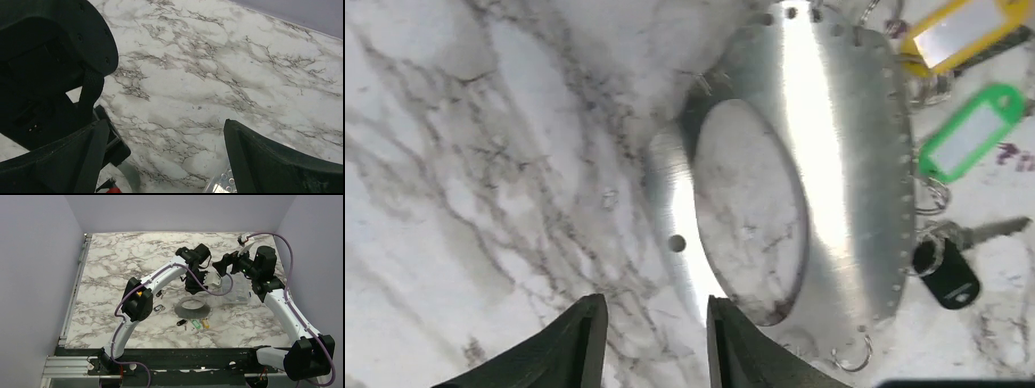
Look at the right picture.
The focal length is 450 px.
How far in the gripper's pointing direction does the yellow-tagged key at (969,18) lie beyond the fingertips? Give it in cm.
10.4 centimeters or so.
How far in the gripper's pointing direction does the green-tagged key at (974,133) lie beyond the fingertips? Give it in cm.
8.5 centimeters or so.
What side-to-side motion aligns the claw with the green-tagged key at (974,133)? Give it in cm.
About 14.0 centimeters right, I think.
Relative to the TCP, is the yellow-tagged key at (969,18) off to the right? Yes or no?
Yes
